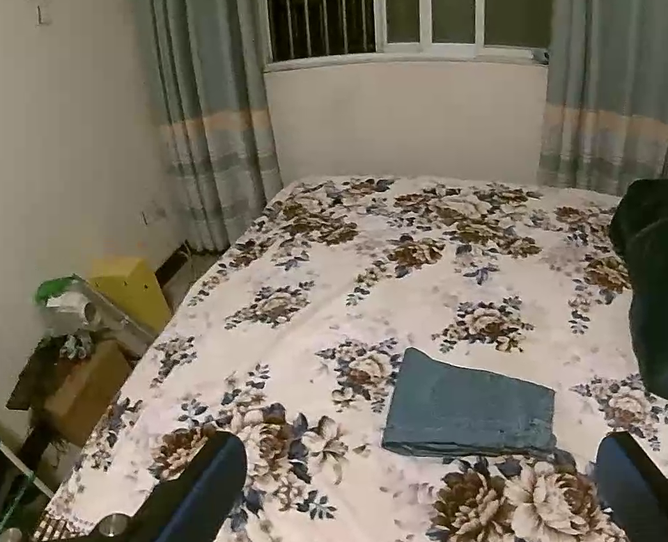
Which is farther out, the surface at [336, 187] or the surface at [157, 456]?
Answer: surface at [336, 187]
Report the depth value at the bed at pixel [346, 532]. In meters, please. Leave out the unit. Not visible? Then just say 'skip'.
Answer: 0.496
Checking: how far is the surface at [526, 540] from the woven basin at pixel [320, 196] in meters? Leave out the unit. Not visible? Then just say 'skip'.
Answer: skip
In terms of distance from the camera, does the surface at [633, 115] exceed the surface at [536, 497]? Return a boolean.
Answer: True
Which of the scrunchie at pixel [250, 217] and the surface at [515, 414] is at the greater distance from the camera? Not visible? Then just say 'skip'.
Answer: skip
